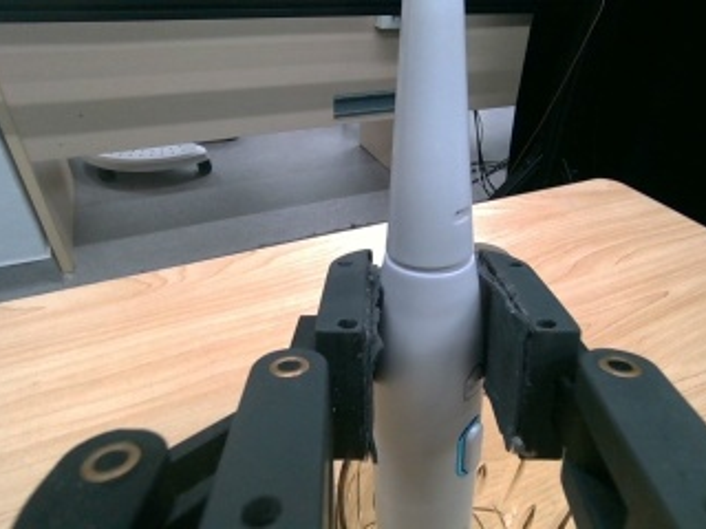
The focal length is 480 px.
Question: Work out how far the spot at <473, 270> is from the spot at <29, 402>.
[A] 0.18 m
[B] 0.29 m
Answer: B

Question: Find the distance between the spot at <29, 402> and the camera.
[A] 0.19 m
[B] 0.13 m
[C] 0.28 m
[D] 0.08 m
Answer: C

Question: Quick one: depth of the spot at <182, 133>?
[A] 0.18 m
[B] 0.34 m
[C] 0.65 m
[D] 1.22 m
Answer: D

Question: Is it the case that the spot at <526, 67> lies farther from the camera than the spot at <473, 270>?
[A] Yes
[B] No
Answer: A

